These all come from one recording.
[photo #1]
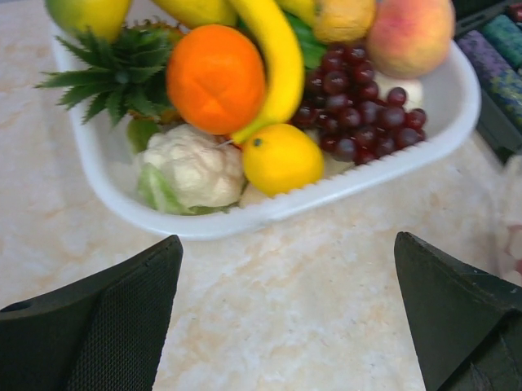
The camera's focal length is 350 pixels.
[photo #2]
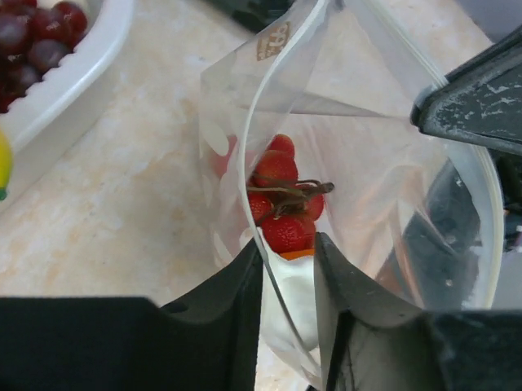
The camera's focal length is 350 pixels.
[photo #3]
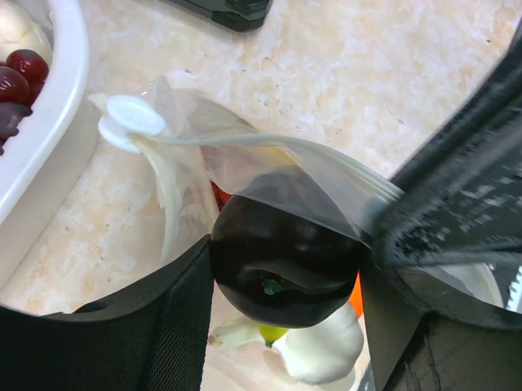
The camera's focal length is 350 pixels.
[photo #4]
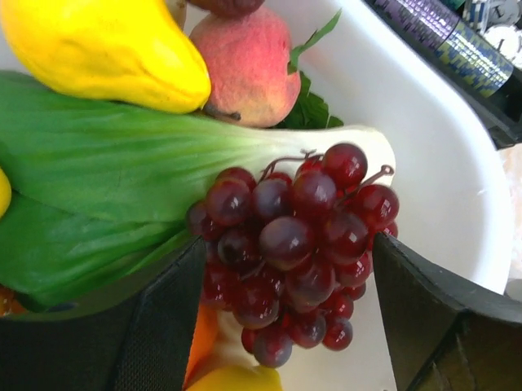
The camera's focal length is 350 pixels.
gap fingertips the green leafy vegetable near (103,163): 96 millimeters
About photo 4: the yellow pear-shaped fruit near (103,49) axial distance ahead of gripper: 59 millimeters
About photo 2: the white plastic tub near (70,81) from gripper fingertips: 149 millimeters
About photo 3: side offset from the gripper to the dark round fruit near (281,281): left by 3 millimeters
